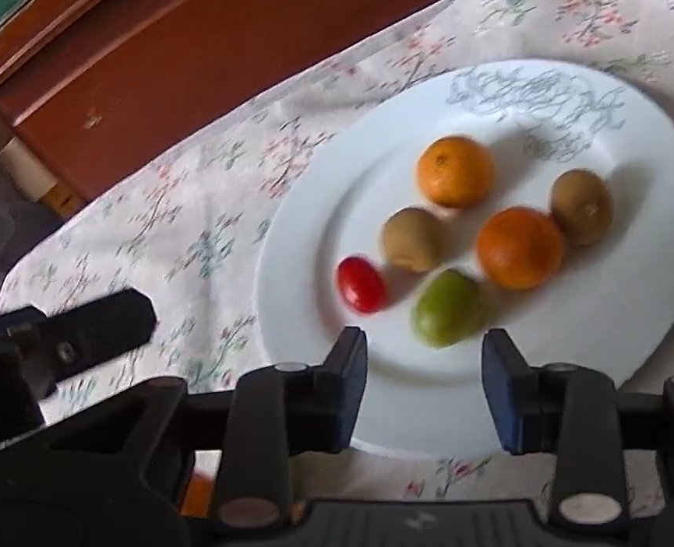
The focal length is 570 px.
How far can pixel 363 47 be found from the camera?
1.195ft

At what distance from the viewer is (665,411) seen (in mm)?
78

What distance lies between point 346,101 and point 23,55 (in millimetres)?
221

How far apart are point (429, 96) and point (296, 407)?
24.3cm

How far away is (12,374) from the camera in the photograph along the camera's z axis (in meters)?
0.114

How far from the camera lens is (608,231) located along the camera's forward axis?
0.674ft

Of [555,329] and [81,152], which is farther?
[81,152]

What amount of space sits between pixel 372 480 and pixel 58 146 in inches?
13.55

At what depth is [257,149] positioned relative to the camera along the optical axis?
1.188 ft

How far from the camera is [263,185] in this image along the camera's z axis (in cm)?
35.4

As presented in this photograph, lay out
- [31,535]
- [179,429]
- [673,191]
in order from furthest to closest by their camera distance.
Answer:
[673,191] → [179,429] → [31,535]

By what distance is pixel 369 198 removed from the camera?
29.1 centimetres

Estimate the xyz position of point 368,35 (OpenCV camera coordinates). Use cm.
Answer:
(1.9, -15.8, 36.4)

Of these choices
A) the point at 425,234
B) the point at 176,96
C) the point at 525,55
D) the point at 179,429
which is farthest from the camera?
the point at 176,96

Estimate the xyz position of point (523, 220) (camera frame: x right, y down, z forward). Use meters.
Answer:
(0.068, -0.019, 0.205)

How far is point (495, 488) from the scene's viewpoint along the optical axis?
0.612ft

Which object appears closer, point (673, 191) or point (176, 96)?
point (673, 191)

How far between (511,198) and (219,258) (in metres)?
0.173

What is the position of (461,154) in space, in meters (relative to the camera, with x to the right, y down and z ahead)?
(0.053, -0.051, 0.243)

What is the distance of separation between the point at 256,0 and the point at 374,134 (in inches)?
4.84

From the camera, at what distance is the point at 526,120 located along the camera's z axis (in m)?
0.267

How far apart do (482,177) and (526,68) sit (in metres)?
0.077

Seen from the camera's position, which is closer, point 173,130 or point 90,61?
point 90,61
